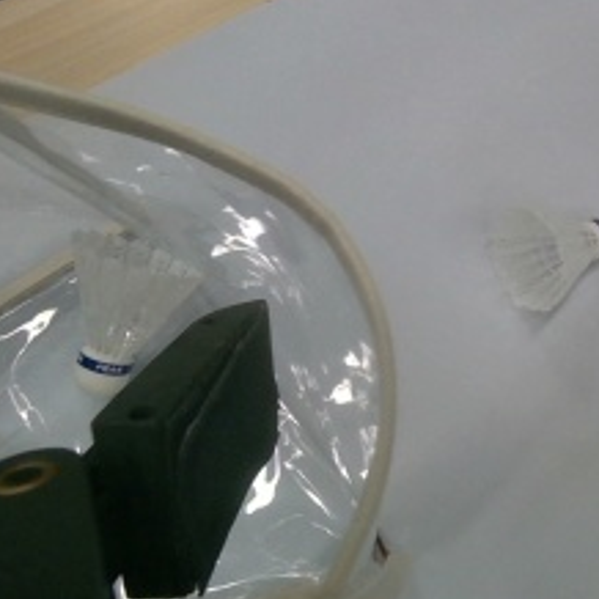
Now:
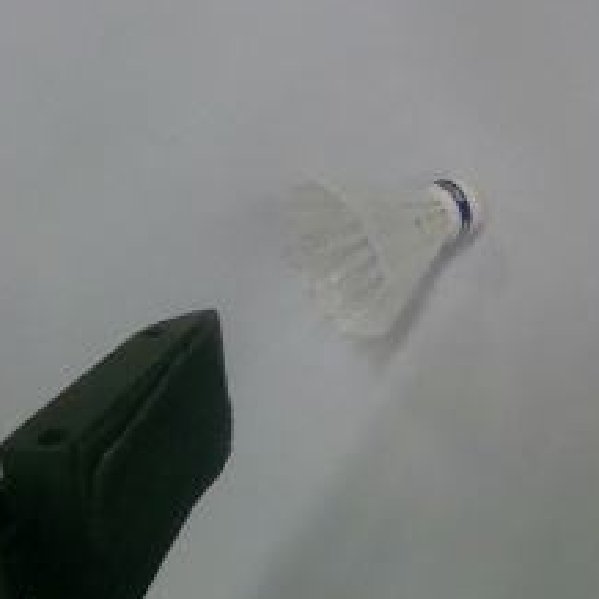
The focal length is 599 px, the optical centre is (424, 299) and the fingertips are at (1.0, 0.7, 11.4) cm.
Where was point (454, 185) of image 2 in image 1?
out of view
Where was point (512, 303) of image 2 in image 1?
out of view
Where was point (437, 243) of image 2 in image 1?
[587, 259]
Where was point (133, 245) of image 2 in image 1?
[391, 226]
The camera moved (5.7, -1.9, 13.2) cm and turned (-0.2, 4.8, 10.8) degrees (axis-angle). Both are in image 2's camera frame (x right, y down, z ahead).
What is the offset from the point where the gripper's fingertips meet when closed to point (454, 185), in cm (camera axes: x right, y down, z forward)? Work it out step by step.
Match in image 1: out of view, so can't triangulate
Depth by eye ≈ 24.5 cm
Right of the camera = (x - centre x) · depth / focal length = (454 - 424) · 24.5 / 599 = 1.2 cm
Down from the camera = (y - centre y) · depth / focal length = (185 - 299) · 24.5 / 599 = -4.7 cm
From the fingertips = (right, down, depth) - fingertips = (1.2, -4.7, 24.5) - (1.0, 0.7, 11.4) = (0.2, -5.4, 13.1) cm
Would closing now pinch that exact spot? no
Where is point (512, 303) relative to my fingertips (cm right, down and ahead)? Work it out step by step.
Match in image 1: out of view, so can't triangulate
Depth by eye ≈ 26.2 cm
Right of the camera = (x - centre x) · depth / focal length = (512 - 424) · 26.2 / 599 = 3.8 cm
Down from the camera = (y - centre y) · depth / focal length = (303 - 299) · 26.2 / 599 = 0.2 cm
From the fingertips = (right, down, depth) - fingertips = (3.8, 0.2, 26.2) - (1.0, 0.7, 11.4) = (2.8, -0.5, 14.8) cm
Would closing now pinch that exact spot? no
